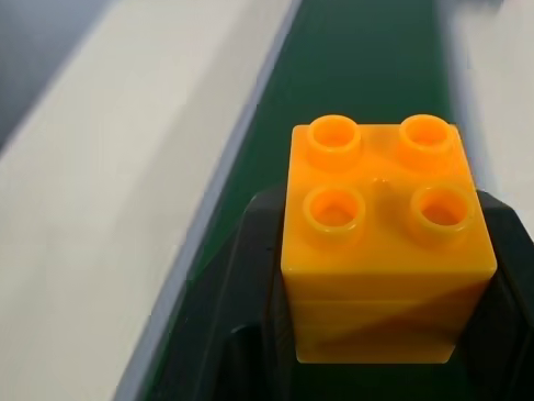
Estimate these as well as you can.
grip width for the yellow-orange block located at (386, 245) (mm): 31
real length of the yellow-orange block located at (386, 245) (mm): 44
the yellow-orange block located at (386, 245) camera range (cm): 6.5
